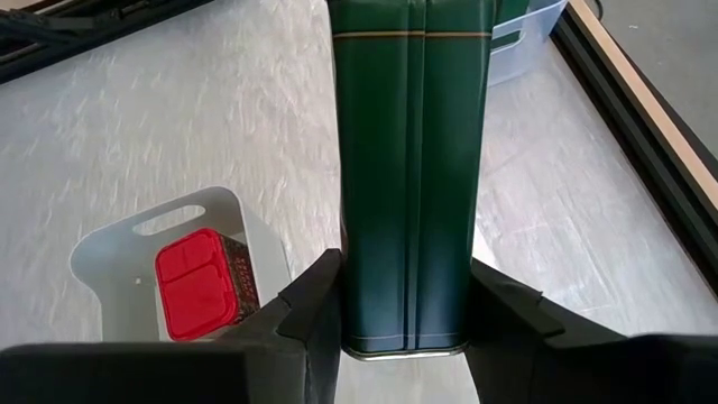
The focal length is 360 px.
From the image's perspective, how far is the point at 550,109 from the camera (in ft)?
1.051

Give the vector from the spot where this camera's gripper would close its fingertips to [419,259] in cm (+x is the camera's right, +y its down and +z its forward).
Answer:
(0.2, -0.6, -2.7)

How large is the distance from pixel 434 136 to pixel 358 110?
0.016 m

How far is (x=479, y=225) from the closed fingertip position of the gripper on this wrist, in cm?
20.7

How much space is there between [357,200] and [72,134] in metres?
0.488

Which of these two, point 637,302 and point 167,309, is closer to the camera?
point 167,309

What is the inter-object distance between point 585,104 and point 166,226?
367mm

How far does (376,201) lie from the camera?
78 millimetres

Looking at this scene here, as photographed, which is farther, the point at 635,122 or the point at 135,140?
the point at 135,140

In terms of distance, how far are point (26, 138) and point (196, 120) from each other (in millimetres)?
227

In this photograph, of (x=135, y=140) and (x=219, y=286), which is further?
(x=135, y=140)

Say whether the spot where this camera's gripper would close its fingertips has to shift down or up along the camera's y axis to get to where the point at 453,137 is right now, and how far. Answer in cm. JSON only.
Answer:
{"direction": "up", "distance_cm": 3.2}

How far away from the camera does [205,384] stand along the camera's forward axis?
0.118 feet

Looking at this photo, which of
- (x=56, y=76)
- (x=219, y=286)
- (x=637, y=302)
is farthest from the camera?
(x=56, y=76)

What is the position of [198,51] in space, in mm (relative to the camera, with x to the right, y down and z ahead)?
(-195, -182, 430)

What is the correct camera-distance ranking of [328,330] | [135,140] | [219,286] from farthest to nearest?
[135,140]
[219,286]
[328,330]

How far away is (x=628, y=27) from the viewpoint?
4.331 ft

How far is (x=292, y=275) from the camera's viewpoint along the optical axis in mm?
314

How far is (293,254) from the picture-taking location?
321mm

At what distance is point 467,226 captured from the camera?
81 mm

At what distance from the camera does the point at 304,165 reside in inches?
13.74

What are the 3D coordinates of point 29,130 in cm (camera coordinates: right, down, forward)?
(-40.2, -8.9, 43.7)

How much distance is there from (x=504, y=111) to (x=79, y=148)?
45.9cm

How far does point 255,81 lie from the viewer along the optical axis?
1.304 feet

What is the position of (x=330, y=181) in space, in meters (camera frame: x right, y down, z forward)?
(-0.030, -0.021, 0.338)

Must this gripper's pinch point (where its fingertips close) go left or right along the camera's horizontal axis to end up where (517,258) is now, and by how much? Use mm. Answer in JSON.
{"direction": "right", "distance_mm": 110}

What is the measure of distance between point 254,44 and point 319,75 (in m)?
0.098
